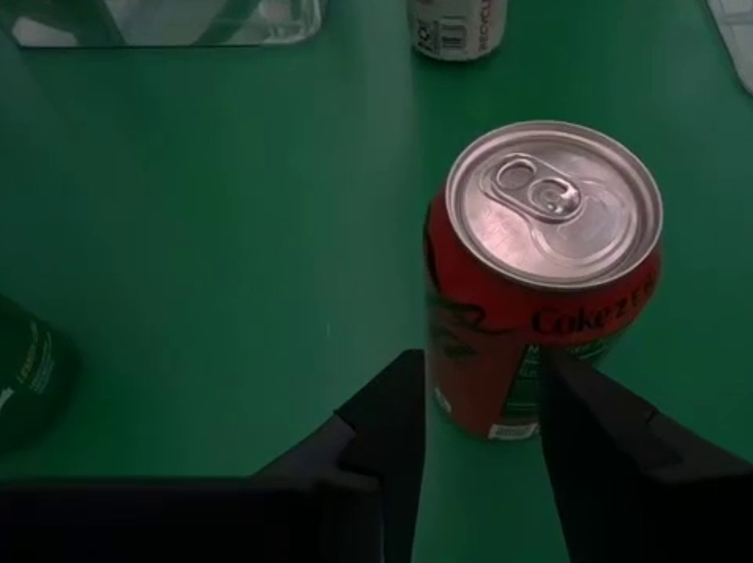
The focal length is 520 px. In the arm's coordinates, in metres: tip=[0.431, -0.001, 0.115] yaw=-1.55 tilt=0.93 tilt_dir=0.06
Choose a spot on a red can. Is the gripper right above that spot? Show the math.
Red can: at (542, 279)
Going straight down, the gripper lands at: (461, 481)
Error right in the picture ≈ 0.018 m
Error up in the picture ≈ 0.022 m
Picture right, in the arm's axes = (cos(yaw), sin(yaw)) = (cos(-1.55), sin(-1.55)) = (0.021, -1.000)
Picture up, in the arm's axes = (-sin(yaw), cos(yaw)) = (1.000, 0.021)
Move = error right * picture right + error up * picture up = 0.018 * (0.021, -1.000) + 0.022 * (1.000, 0.021) = (0.022, -0.018) m
New position = tip + move = (0.431, -0.001) + (0.022, -0.018) = (0.453, -0.019) m
Distance to move = sqrt(0.022^2 + (-0.018)^2) = 0.028 m
Lined up (within 0.02 m)? 0.028 >= 0.02, so no
